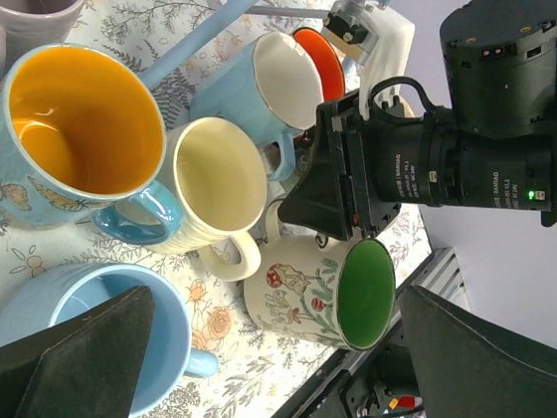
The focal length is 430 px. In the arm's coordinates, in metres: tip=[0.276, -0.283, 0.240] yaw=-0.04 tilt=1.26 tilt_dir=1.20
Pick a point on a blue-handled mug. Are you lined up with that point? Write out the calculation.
Blue-handled mug: at (65, 153)
Going straight down, the gripper lands at: (55, 315)
Gap right in the image ≈ -0.012 m, after correcting for the viewing angle (in raw pixels, the point is right of the landing spot)
Gap up in the image ≈ 0.117 m
Image right, in the arm's axes = (cos(yaw), sin(yaw)) = (cos(-0.04), sin(-0.04)) = (0.999, -0.040)
Image up, in the arm's axes = (-sin(yaw), cos(yaw)) = (0.040, 0.999)
Move = gap right × image right + gap up × image up = -0.012 × (0.999, -0.040) + 0.117 × (0.040, 0.999) = (-0.007, 0.117) m
Target = tip + move = (0.276, -0.283) + (-0.007, 0.117) = (0.269, -0.166) m
Distance to move = √((-0.007)² + 0.117²) = 0.117 m
Lined up (within 0.02 m)? 0.117 ≥ 0.02, so no
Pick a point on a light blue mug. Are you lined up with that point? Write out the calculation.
Light blue mug: at (261, 92)
Going straight down, the gripper lands at: (55, 315)
Gap right in the image ≈ 0.088 m
Gap up in the image ≈ 0.167 m
Image right, in the arm's axes = (cos(yaw), sin(yaw)) = (cos(-0.04), sin(-0.04)) = (0.999, -0.040)
Image up, in the arm's axes = (-sin(yaw), cos(yaw)) = (0.040, 0.999)
Move = gap right × image right + gap up × image up = 0.088 × (0.999, -0.040) + 0.167 × (0.040, 0.999) = (0.095, 0.163) m
Target = tip + move = (0.276, -0.283) + (0.095, 0.163) = (0.371, -0.120) m
Distance to move = √(0.095² + 0.163²) = 0.189 m
Lined up (within 0.02 m)? 0.189 ≥ 0.02, so no
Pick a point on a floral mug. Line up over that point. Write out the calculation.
Floral mug: at (319, 291)
Going straight down, the gripper lands at: (55, 315)
Gap right in the image ≈ 0.170 m
Gap up in the image ≈ 0.024 m
Image right, in the arm's axes = (cos(yaw), sin(yaw)) = (cos(-0.04), sin(-0.04)) = (0.999, -0.040)
Image up, in the arm's axes = (-sin(yaw), cos(yaw)) = (0.040, 0.999)
Move = gap right × image right + gap up × image up = 0.170 × (0.999, -0.040) + 0.024 × (0.040, 0.999) = (0.171, 0.017) m
Target = tip + move = (0.276, -0.283) + (0.171, 0.017) = (0.447, -0.266) m
Distance to move = √(0.171² + 0.017²) = 0.172 m
Lined up before moving (within 0.02 m)? 0.172 ≥ 0.02, so no
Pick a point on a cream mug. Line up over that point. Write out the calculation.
Cream mug: at (211, 175)
Going straight down, the gripper lands at: (55, 315)
Gap right in the image ≈ 0.097 m
Gap up in the image ≈ 0.121 m
Image right, in the arm's axes = (cos(yaw), sin(yaw)) = (cos(-0.04), sin(-0.04)) = (0.999, -0.040)
Image up, in the arm's axes = (-sin(yaw), cos(yaw)) = (0.040, 0.999)
Move = gap right × image right + gap up × image up = 0.097 × (0.999, -0.040) + 0.121 × (0.040, 0.999) = (0.102, 0.117) m
Target = tip + move = (0.276, -0.283) + (0.102, 0.117) = (0.378, -0.166) m
Distance to move = √(0.102² + 0.117²) = 0.155 m
Lined up before moving (within 0.02 m)? 0.155 ≥ 0.02, so no
